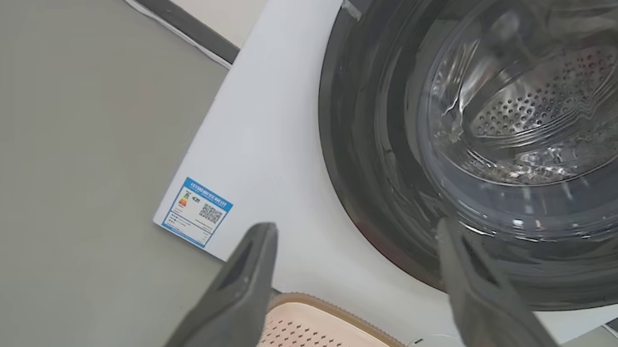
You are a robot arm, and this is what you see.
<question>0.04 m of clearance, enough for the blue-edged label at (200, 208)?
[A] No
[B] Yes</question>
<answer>[A]</answer>
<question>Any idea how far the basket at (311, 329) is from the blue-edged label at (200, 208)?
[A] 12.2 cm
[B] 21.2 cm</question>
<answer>[B]</answer>
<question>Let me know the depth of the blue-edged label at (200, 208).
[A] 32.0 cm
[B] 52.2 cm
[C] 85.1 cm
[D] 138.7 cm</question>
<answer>[B]</answer>
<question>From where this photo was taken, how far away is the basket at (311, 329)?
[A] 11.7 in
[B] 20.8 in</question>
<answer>[B]</answer>
